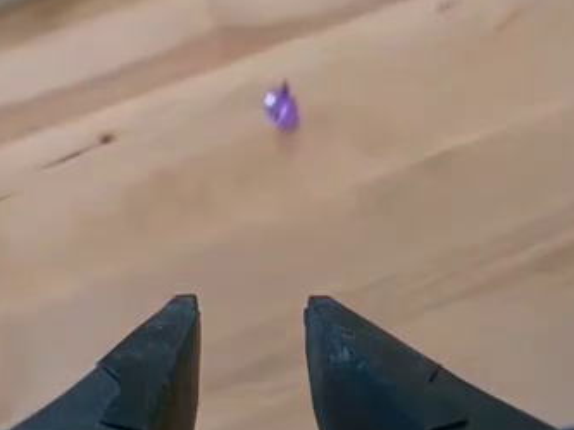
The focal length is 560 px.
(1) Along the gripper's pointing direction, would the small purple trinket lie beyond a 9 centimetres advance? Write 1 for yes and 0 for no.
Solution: 1
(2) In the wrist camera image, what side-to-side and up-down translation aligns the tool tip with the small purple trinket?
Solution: 2.8 centimetres right / 1.5 centimetres up.
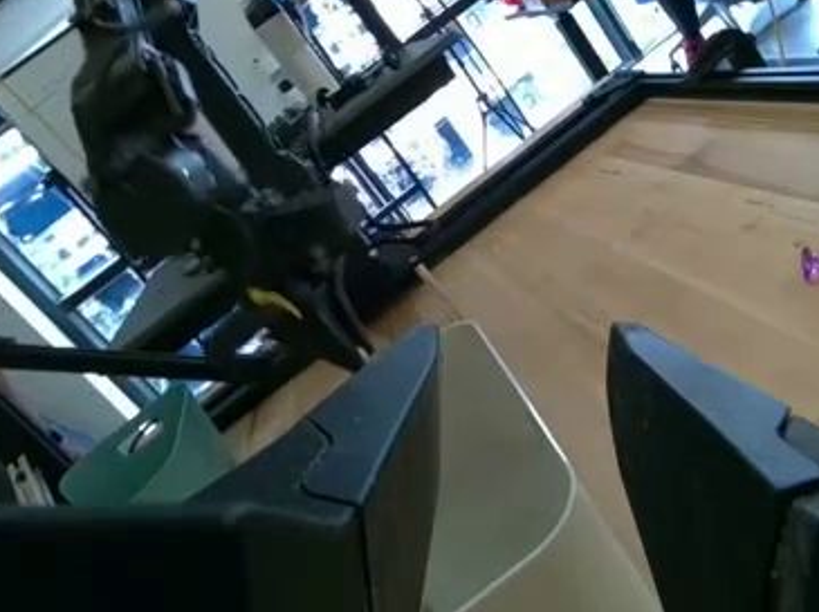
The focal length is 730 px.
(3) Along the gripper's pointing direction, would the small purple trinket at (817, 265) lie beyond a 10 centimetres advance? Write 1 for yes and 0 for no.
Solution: 1
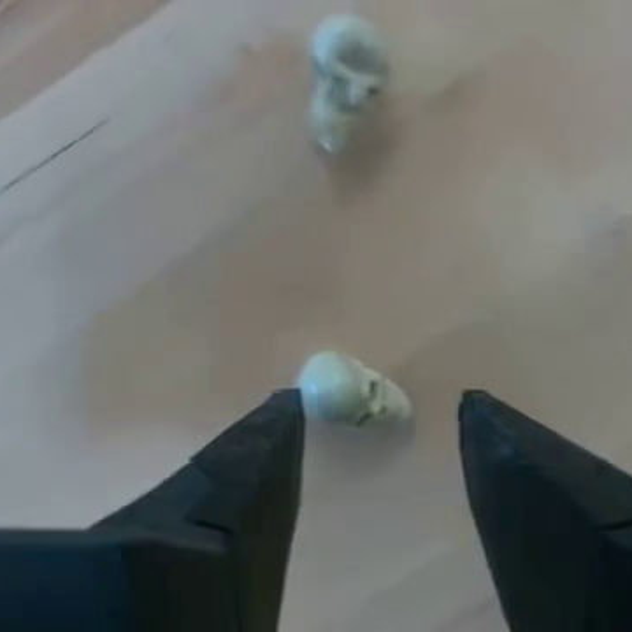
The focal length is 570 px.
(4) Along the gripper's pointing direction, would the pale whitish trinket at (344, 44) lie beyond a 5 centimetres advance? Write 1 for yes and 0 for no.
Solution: 0
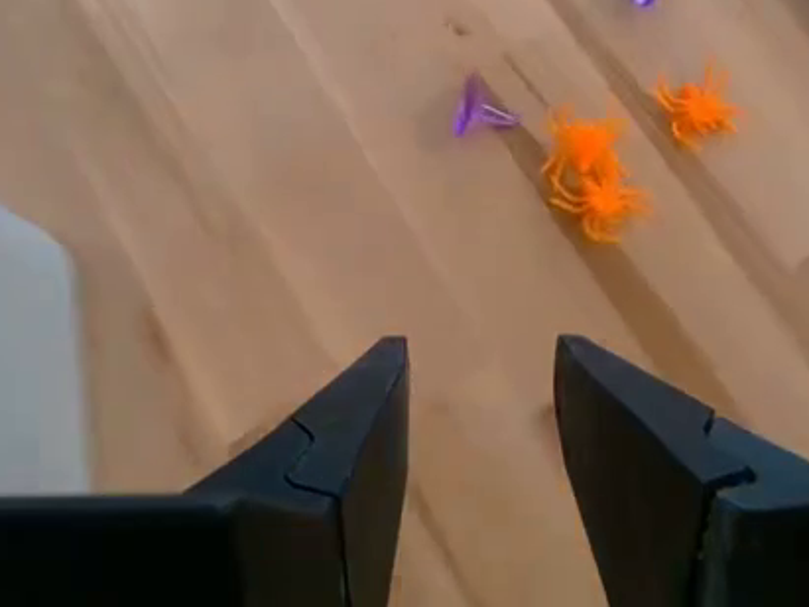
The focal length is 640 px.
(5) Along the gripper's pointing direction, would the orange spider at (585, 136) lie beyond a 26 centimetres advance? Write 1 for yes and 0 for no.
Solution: 0
